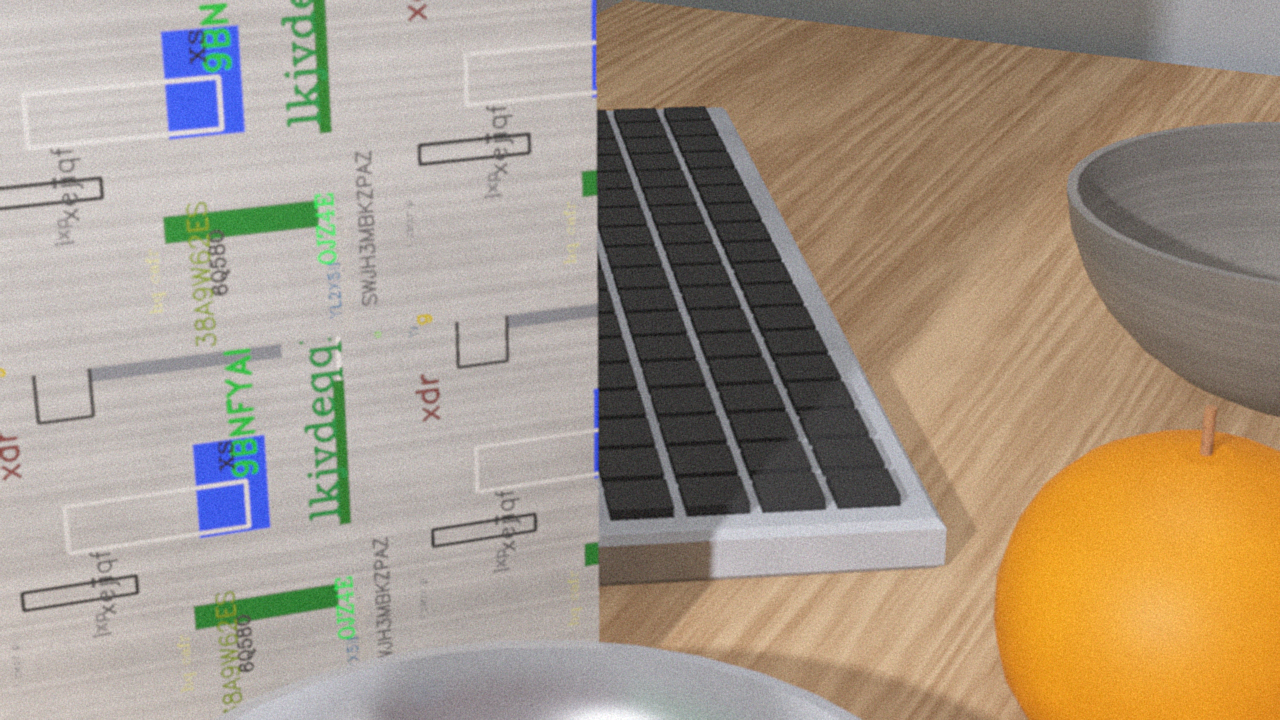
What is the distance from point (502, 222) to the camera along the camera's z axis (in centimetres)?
47.8

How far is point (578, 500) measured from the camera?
0.508m

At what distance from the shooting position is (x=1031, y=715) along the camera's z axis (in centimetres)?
49.0

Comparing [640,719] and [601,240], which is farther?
[601,240]

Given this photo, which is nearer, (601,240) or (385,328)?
(385,328)

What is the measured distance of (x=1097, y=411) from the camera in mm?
686

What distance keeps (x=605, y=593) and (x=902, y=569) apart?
7.5cm

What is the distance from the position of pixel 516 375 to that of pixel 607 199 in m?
0.319

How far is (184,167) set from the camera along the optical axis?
0.451m

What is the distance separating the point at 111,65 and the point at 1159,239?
0.400 m

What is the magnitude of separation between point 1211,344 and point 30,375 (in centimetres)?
33.1

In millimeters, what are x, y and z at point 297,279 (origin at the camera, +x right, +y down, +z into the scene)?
(-67, -16, 467)

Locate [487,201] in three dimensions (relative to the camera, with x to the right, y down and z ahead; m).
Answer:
(-0.030, -0.032, 0.475)

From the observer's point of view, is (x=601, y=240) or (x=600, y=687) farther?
(x=601, y=240)

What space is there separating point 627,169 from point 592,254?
35.1 centimetres

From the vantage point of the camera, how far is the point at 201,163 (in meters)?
0.452

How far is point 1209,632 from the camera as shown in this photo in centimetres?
45.8

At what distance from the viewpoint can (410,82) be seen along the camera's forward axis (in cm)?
46.0

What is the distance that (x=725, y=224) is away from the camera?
78.2 centimetres

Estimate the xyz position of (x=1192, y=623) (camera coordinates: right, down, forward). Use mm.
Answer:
(106, 51, 459)

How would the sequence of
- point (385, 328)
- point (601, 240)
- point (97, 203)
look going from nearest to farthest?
point (97, 203)
point (385, 328)
point (601, 240)

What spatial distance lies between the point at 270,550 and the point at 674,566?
0.425ft

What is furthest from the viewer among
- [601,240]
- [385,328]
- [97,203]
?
[601,240]
